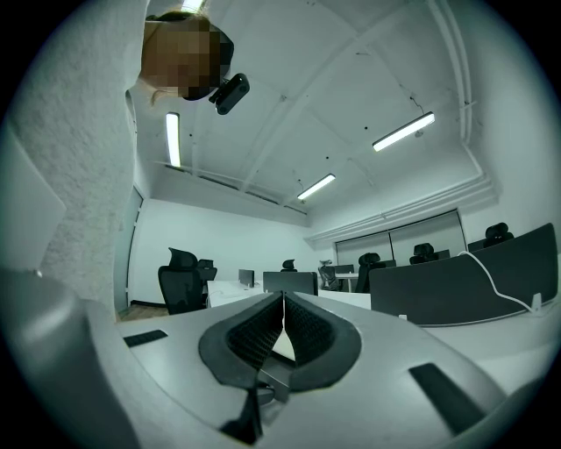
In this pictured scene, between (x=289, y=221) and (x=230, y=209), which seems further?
(x=289, y=221)

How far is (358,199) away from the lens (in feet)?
11.533

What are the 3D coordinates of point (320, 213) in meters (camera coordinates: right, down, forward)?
(1.396, -0.361, 4.668)

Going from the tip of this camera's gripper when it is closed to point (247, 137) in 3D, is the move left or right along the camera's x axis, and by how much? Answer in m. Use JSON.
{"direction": "left", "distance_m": 0.704}

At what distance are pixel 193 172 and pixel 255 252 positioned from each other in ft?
9.117

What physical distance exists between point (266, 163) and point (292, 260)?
7.868 feet

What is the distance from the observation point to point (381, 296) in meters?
0.437

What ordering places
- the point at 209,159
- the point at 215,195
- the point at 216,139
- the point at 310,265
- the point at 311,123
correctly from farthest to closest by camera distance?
1. the point at 310,265
2. the point at 215,195
3. the point at 209,159
4. the point at 216,139
5. the point at 311,123

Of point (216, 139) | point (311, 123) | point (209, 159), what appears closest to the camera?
point (311, 123)

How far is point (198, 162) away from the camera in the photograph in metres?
2.887

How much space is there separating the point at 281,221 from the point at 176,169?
3.504m

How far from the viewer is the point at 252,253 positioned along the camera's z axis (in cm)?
342.2

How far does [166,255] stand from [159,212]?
1.029 meters

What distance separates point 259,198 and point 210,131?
2341 millimetres

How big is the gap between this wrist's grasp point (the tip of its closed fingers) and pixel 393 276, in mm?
577

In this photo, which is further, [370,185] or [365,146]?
[370,185]

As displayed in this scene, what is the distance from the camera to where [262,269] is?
341.8 cm

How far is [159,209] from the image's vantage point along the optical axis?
2465 mm

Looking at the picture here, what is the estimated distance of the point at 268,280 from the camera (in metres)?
1.305

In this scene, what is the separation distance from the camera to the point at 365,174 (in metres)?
2.888

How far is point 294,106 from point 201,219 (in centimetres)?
308.7

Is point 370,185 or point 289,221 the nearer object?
point 370,185

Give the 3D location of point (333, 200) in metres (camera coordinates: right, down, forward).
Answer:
(1.746, -0.781, 4.262)

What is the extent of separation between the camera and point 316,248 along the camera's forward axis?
4679 mm

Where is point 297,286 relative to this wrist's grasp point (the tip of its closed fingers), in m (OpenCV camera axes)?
(0.123, 0.409, 0.810)

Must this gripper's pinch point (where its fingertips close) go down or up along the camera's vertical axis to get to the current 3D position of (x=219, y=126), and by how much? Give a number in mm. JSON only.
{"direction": "up", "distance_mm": 1978}

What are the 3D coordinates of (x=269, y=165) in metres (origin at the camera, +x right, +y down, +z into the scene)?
(-0.310, -1.482, 3.200)
